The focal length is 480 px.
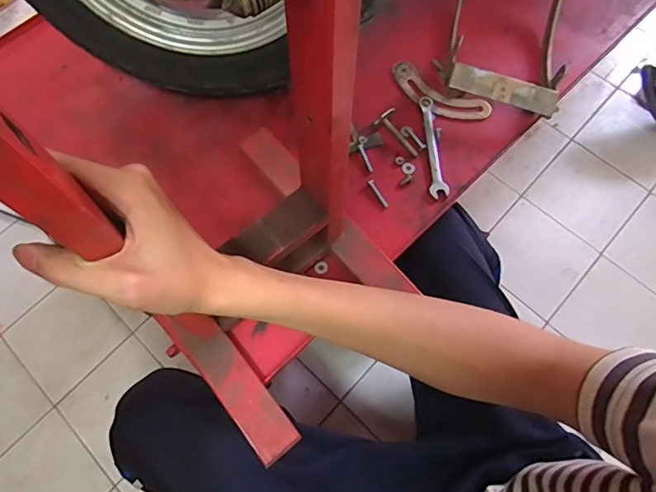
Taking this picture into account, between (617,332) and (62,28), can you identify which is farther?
(617,332)

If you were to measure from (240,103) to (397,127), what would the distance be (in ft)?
0.657

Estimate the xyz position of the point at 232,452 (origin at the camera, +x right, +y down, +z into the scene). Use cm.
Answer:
(-10.4, 22.1, 52.0)

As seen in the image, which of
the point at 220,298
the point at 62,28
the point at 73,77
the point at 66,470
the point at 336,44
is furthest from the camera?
the point at 66,470

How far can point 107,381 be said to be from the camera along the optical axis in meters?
0.956

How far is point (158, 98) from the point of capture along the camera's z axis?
2.003 feet

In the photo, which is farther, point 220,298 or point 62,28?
point 62,28

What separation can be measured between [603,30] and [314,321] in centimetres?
62.0

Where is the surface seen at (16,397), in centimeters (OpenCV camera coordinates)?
(-63.6, 30.9, 95.5)

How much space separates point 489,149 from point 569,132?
2.453 ft

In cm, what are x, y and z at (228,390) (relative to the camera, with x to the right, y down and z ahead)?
(-9.5, 13.5, 45.2)

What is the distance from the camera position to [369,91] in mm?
639

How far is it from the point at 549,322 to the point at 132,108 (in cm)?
89.1

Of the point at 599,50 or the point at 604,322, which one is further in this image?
the point at 604,322

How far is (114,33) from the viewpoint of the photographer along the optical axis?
1.702 feet

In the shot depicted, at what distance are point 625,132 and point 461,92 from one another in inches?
33.32

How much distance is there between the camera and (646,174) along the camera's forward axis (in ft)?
3.802

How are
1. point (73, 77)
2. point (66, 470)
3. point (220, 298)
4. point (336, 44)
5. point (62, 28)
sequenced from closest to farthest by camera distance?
point (336, 44) → point (220, 298) → point (62, 28) → point (73, 77) → point (66, 470)

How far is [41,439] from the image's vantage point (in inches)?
36.69

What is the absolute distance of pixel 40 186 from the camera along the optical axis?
177 millimetres

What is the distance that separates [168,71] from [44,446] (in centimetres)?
79.7

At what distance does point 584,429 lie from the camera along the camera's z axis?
322 mm

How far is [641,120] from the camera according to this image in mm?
1220
